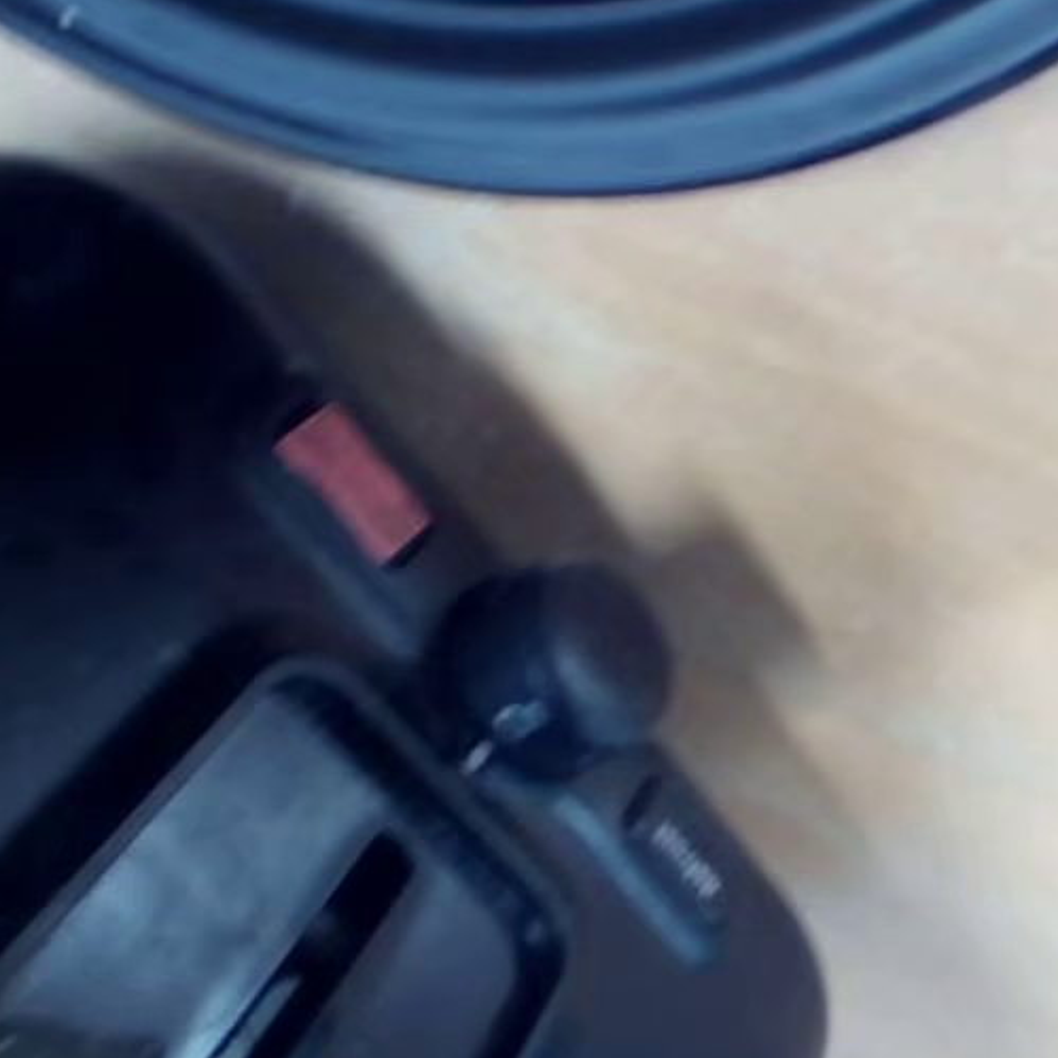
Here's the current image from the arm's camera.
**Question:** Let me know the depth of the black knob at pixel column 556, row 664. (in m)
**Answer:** Somewhere near 0.260 meters.

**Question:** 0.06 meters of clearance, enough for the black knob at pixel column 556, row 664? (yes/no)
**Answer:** Yes

